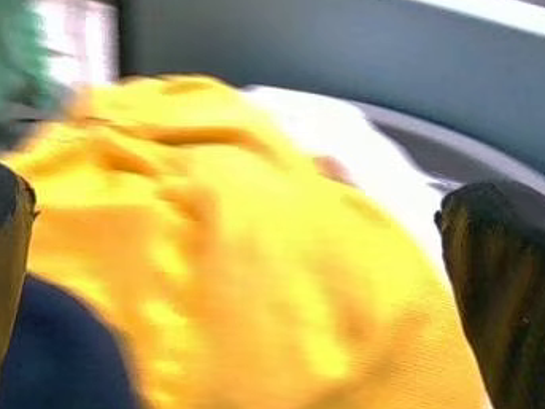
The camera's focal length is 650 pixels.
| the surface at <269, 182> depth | 8.1 in |
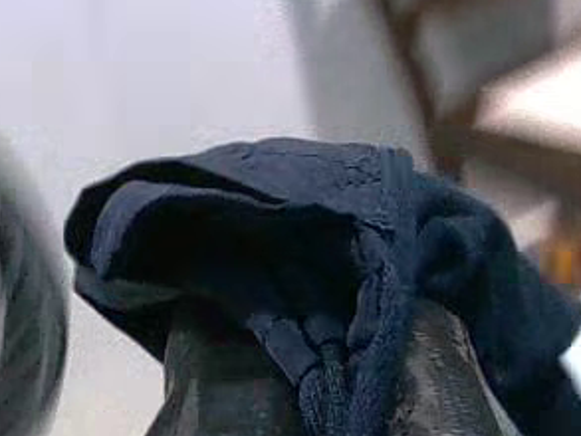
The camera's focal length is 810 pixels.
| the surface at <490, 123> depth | 37.6 in |
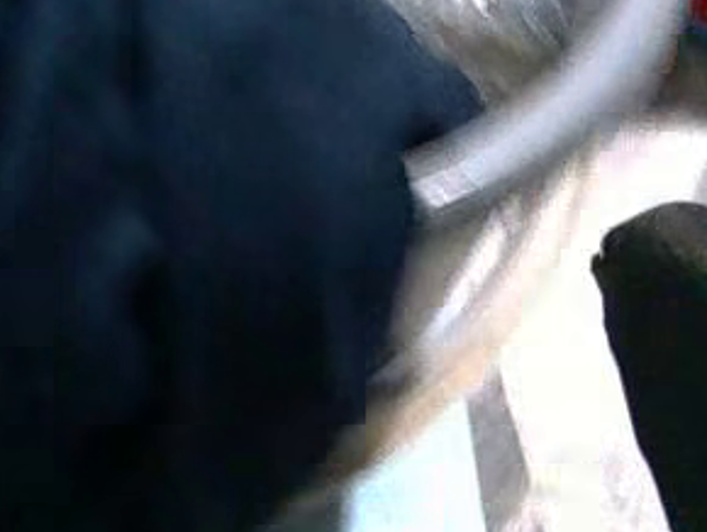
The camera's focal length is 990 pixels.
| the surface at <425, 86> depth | 7.8 in |
